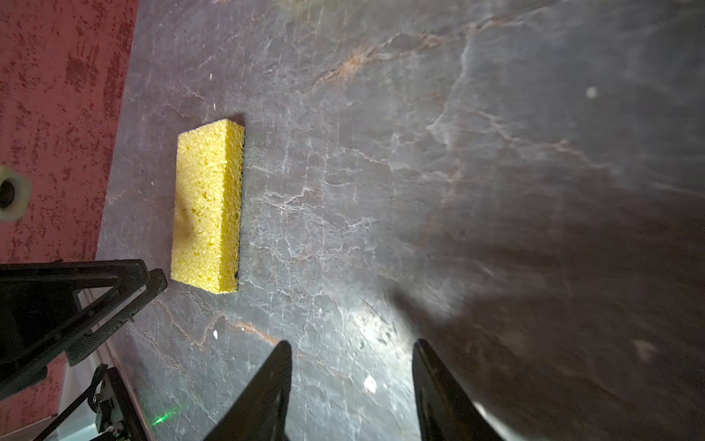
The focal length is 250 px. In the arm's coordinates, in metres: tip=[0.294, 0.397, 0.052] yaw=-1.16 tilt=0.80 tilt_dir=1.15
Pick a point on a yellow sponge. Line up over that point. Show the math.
Yellow sponge: at (208, 205)
Going straight down, the gripper lands at: (385, 328)
Offset right in the image: about -0.136 m
Offset up in the image: about 0.067 m
Image right, in the arm's axes = (cos(yaw), sin(yaw)) = (cos(-1.16), sin(-1.16)) = (0.399, -0.917)
Image up, in the arm's axes = (-sin(yaw), cos(yaw)) = (0.917, 0.399)
Move = offset right * image right + offset up * image up = -0.136 * (0.399, -0.917) + 0.067 * (0.917, 0.399) = (0.007, 0.151) m
Goal = tip + move = (0.294, 0.397) + (0.007, 0.151) = (0.301, 0.548) m
Length of the move = sqrt(0.007^2 + 0.151^2) = 0.151 m
Lined up before the move (within 0.02 m)? 0.151 >= 0.02, so no
